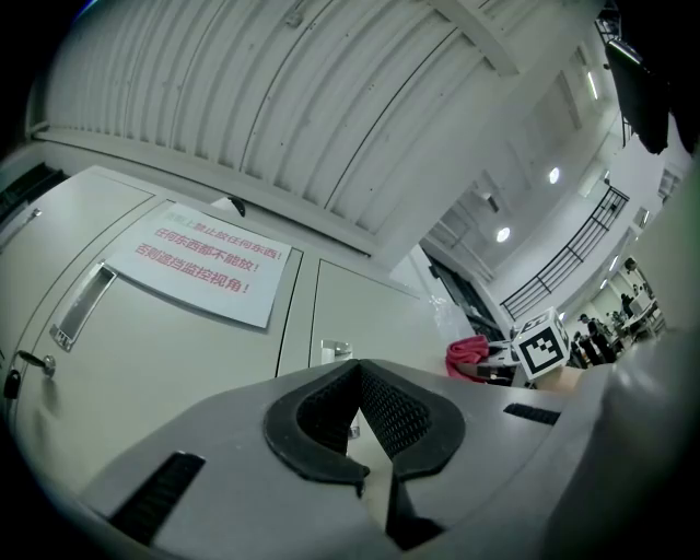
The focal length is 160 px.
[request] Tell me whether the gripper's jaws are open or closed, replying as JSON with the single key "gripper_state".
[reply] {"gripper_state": "closed"}
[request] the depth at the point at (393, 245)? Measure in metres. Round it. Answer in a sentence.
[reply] The depth of the point at (393, 245) is 1.24 meters.
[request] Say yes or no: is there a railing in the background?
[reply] Yes, a dark one on the upper level.
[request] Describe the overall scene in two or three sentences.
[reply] A wide-angle view shows pale cabinets with metal handles standing against a white ribbed wall, with a sheet of red printed Chinese text on one door. A gripper fills the bottom of the view, and to the right are a cube with a black-and-white marker and some reddish-pink fabric. Farther back is a large indoor space with ceiling lights, a railed upper level and what look like people at work.
